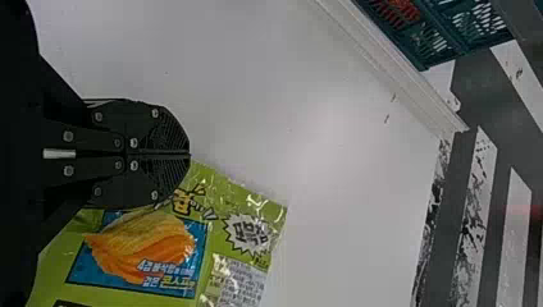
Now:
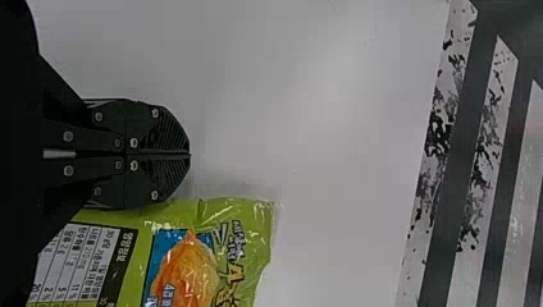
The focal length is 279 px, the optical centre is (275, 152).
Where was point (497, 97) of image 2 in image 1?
[480, 182]
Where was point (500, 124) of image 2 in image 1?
[483, 208]
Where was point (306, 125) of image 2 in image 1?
[314, 258]
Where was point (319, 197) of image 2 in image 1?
out of view
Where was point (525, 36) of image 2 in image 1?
[502, 128]
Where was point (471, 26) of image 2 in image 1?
[456, 114]
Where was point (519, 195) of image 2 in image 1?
[504, 281]
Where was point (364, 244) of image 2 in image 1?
out of view
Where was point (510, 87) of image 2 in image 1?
[491, 173]
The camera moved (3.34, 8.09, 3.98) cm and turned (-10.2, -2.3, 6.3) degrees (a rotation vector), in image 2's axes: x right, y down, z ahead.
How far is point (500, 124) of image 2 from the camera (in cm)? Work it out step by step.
Same point in image 1: (483, 208)
Lens distortion: small
With the camera's turn undone = (483, 208) rotated by (10.2, 2.3, -6.3) degrees = (500, 135)
Disparity in y = 135 − 124 = 11 px
Pixels from centre = 135 − 152 = -17 px
Depth = (focal length × move down − pixels from centre × move ahead) ÷ disparity = (279 × 8.09 − (-17) × 3.98) ÷ 11 = (2257.11 − (-67.66)) ÷ 11 = 2324.77 ÷ 11 = 211.3 cm
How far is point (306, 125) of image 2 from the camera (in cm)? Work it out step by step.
Same point in image 1: (314, 258)
Lens distortion: small
With the camera's turn undone = (314, 258) rotated by (10.2, 2.3, -6.3) degrees = (332, 200)
Disparity in y = 200 − 125 = 75 px
Pixels from centre = 200 − 152 = 48 px
Depth = (focal length × move down − pixels from centre × move ahead) ÷ disparity = (279 × 8.09 − 48 × 3.98) ÷ 75 = (2257.11 − 191.04) ÷ 75 = 2066.07 ÷ 75 = 27.5 cm
